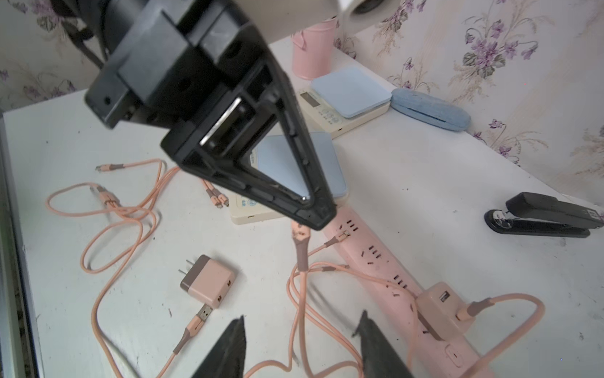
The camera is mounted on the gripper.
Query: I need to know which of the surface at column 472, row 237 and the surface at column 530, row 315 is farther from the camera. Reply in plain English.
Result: The surface at column 472, row 237 is more distant.
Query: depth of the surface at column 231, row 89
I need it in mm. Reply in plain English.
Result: It's about 110mm away.
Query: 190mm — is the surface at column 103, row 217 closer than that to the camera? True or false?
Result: False.
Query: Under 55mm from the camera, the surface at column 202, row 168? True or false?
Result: False.
